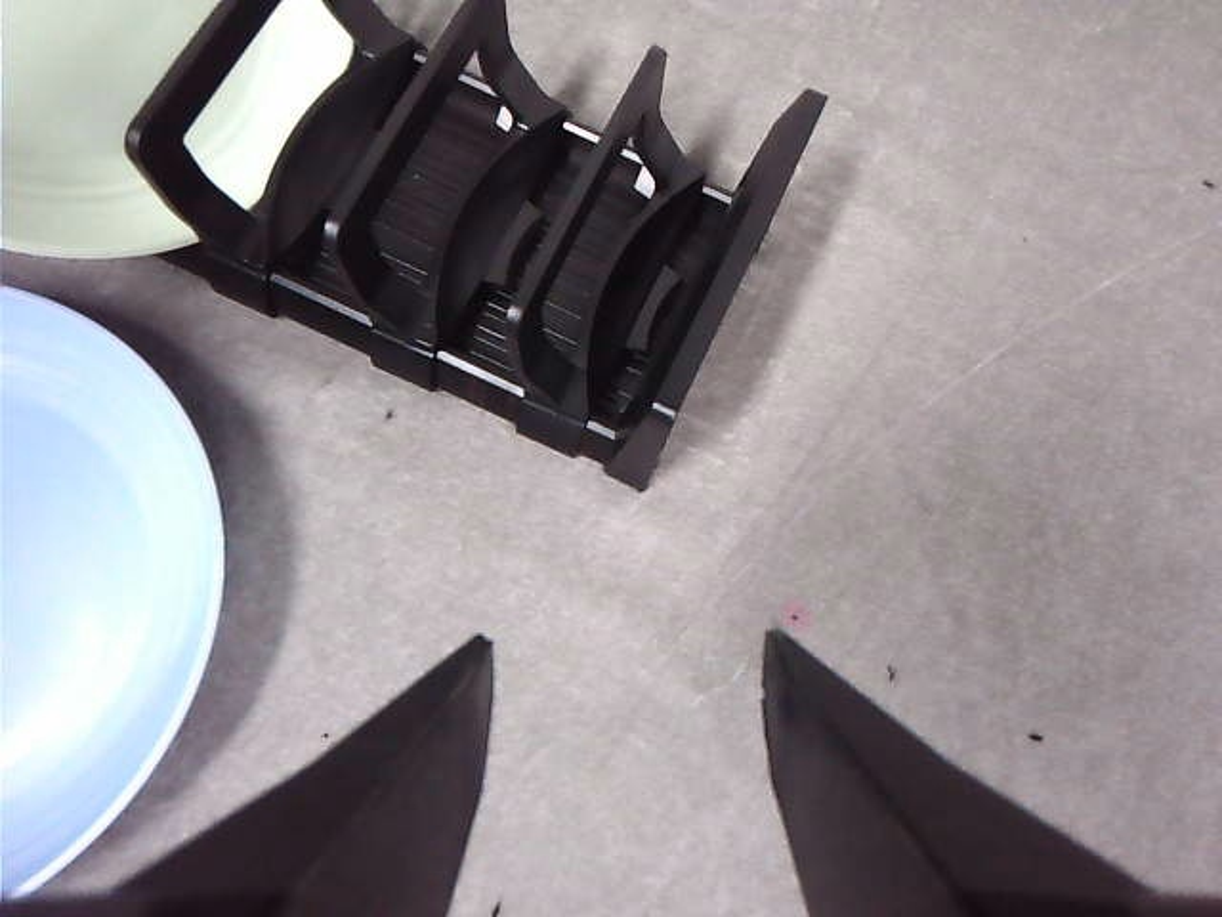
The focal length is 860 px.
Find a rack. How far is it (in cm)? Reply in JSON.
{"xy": [503, 249], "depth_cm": 31.0}
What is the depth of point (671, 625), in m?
0.296
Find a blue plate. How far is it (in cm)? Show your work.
Position in the image: (111, 535)
Edge pixels: (111, 335), (111, 820)
Apparent size = 820 − 335 = 485 px
Actual size ≈ 14.3 cm
Depth = focal length × actual size ÷ apparent size = 860 × 14.3 ÷ 485 = 25.4 cm
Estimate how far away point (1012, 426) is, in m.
0.328
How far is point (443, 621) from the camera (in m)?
0.290
